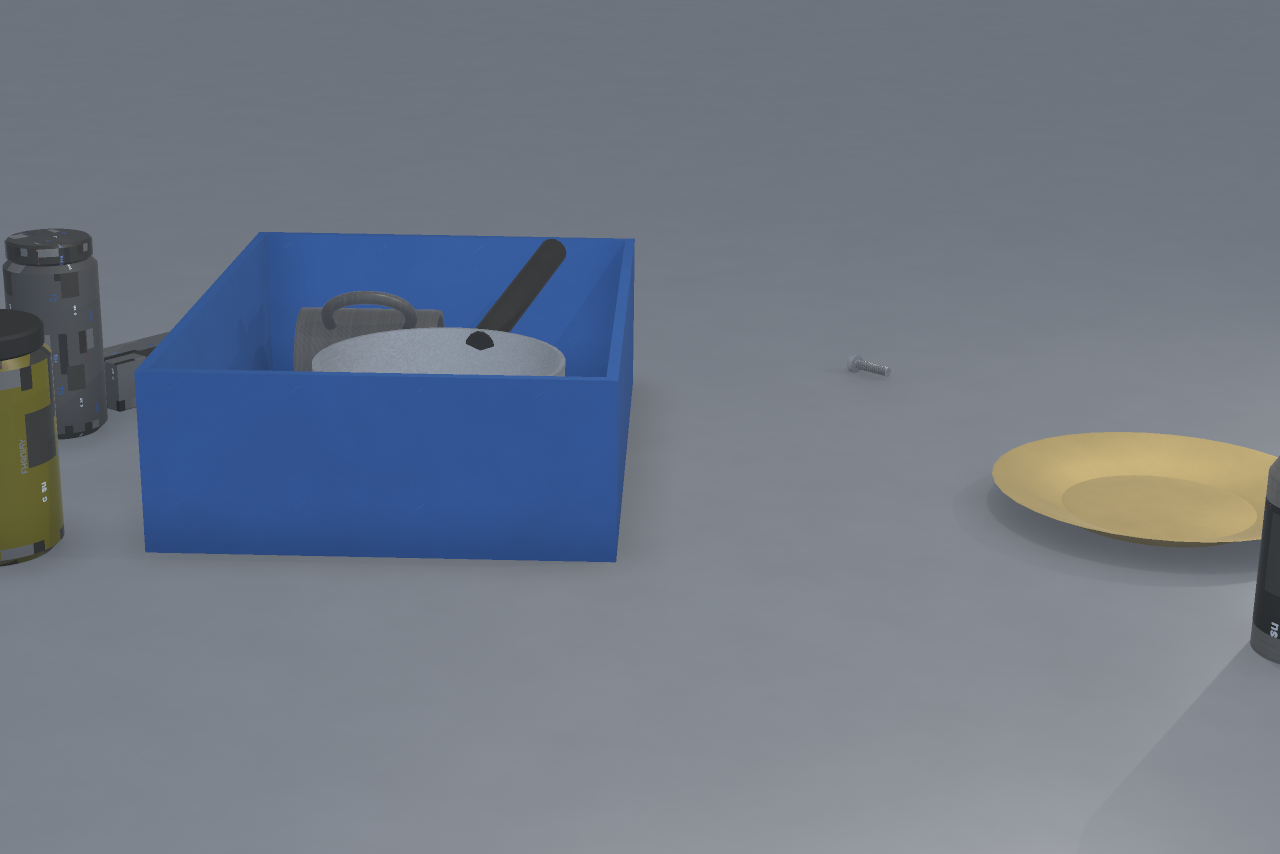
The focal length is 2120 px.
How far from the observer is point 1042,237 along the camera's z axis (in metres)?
2.27

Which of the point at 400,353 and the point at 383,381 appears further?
the point at 400,353

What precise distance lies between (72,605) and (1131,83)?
96.13 inches

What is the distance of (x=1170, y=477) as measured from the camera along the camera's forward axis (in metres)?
1.51

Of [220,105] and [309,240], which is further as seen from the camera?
[220,105]

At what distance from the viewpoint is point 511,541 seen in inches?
52.90

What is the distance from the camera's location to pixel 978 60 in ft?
11.71

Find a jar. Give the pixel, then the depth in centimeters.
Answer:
(69, 316), 153.8 centimeters

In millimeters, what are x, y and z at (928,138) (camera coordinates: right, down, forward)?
(386, -386, 2841)

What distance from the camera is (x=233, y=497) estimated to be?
1339mm

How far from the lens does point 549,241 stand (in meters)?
1.64

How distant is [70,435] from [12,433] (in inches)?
10.56

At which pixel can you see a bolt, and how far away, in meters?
(859,365), 1.756 meters

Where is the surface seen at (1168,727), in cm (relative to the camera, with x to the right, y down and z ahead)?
(28.1, 16.0, 112.8)

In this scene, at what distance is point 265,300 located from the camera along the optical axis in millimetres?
1688

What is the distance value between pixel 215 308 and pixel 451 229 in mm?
777

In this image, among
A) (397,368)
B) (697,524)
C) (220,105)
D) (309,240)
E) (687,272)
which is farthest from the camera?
(220,105)

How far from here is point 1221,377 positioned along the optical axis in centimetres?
176.6

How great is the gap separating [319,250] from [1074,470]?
2.027 feet
